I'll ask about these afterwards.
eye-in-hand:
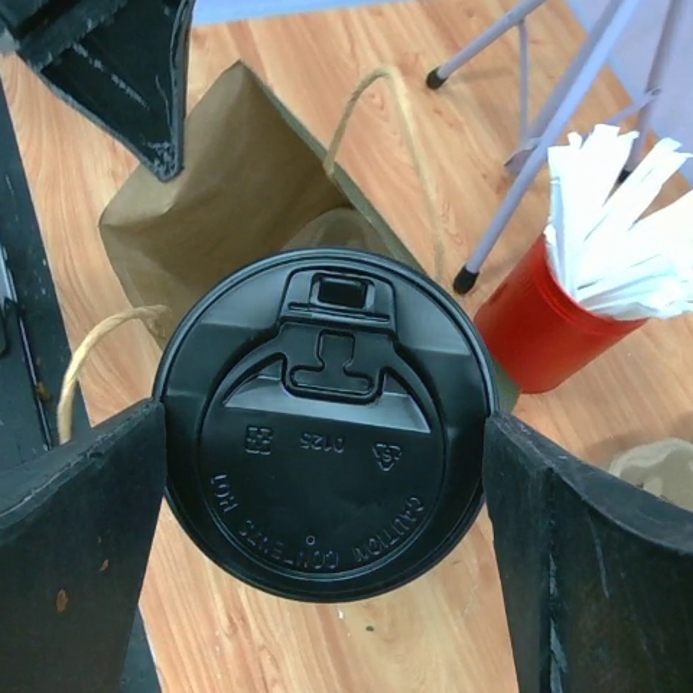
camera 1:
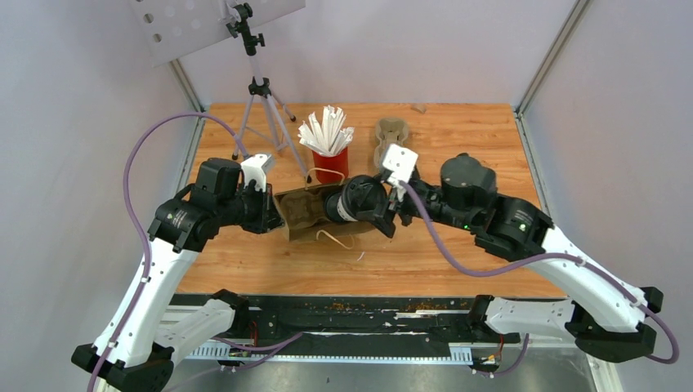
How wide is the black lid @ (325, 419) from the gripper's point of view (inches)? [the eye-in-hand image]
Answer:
3.0 inches
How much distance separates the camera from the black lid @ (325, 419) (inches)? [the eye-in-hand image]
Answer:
5.5 inches
